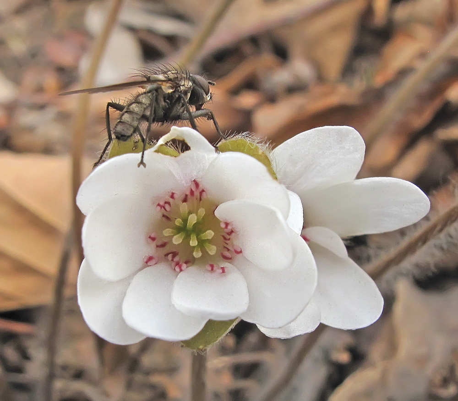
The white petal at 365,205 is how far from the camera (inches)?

roughly 1.5 in

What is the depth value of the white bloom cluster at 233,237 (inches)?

roughly 1.5 in

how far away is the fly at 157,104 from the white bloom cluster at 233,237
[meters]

roughly 0.009 m

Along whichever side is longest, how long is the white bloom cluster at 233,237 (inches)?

roughly 0.7 in

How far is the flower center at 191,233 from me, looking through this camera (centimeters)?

roughly 4.0 cm

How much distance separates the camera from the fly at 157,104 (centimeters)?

roughly 4.1 cm

